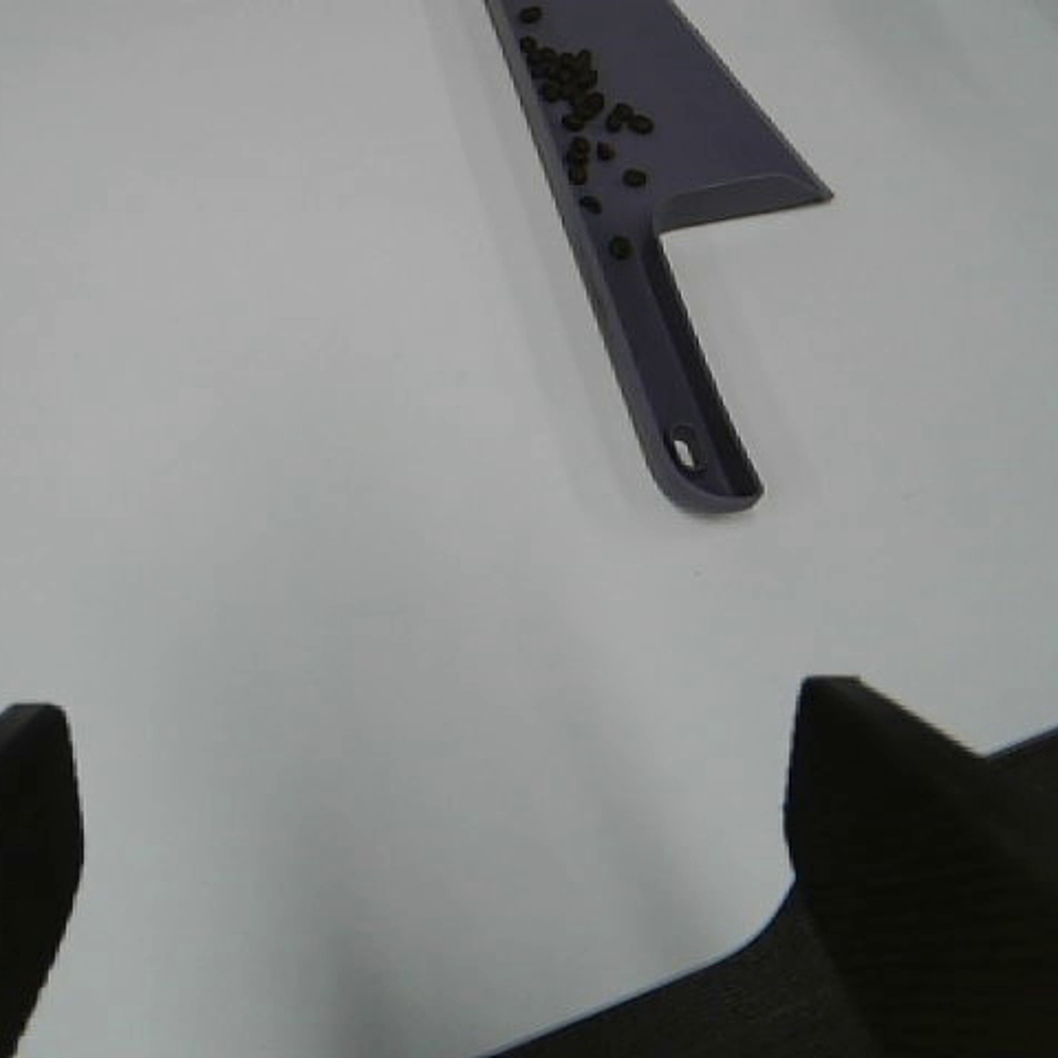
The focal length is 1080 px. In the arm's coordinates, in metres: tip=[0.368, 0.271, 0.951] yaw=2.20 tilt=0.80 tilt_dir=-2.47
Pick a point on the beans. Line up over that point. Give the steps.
Beans: at (589, 102)
Going straight down, the gripper lands at: (426, 912)
Error right in the image: about 0.067 m
Error up in the image: about 0.327 m
Image right, in the arm's axes = (cos(yaw), sin(yaw)) = (cos(2.20), sin(2.20)) = (-0.589, 0.808)
Image up, in the arm's axes = (-sin(yaw), cos(yaw)) = (-0.808, -0.589)
Move = error right * image right + error up * image up = 0.067 * (-0.589, 0.808) + 0.327 * (-0.808, -0.589) = (-0.304, -0.138) m
New position = tip + move = (0.368, 0.271) + (-0.304, -0.138) = (0.064, 0.133) m
Length of the move = sqrt((-0.304)^2 + (-0.138)^2) = 0.334 m
Lined up already (within 0.02 m)? 0.334 >= 0.02, so no
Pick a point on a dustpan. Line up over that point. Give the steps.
Dustpan: at (702, 155)
Going straight down, the gripper lands at: (426, 912)
Error right in the image: about 0.113 m
Error up in the image: about 0.298 m
Image right, in the arm's axes = (cos(yaw), sin(yaw)) = (cos(2.20), sin(2.20)) = (-0.589, 0.808)
Image up, in the arm's axes = (-sin(yaw), cos(yaw)) = (-0.808, -0.589)
Move = error right * image right + error up * image up = 0.113 * (-0.589, 0.808) + 0.298 * (-0.808, -0.589) = (-0.307, -0.084) m
New position = tip + move = (0.368, 0.271) + (-0.307, -0.084) = (0.061, 0.187) m
Length of the move = sqrt((-0.307)^2 + (-0.084)^2) = 0.318 m
Lined up already (within 0.02 m)? 0.318 >= 0.02, so no
